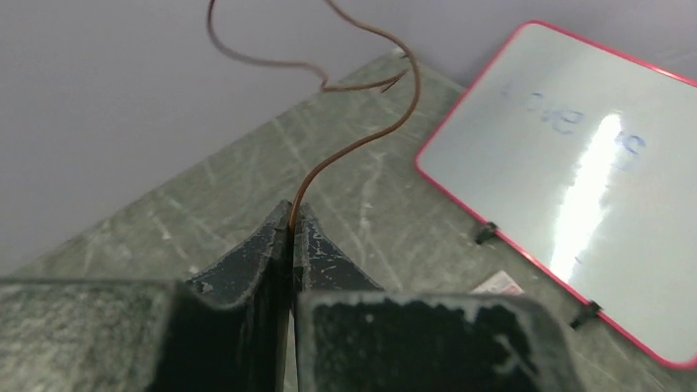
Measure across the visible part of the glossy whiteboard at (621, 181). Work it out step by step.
True size ≈ 29.1 cm
Opposite edges: (549, 273), (696, 87)
Size in pixels = sqrt((696 - 549)^2 + (273 - 87)^2) = 237 px
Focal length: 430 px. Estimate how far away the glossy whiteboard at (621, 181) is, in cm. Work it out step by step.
Depth = focal length * true size / size in pixels = 430 * 29.1 / 237 = 52.8 cm
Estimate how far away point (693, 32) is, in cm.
57.2
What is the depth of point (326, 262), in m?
0.090
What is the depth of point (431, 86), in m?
0.861
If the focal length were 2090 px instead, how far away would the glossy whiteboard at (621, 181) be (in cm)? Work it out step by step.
Depth = focal length * true size / size in pixels = 2090 * 29.1 / 237 = 256.6 cm
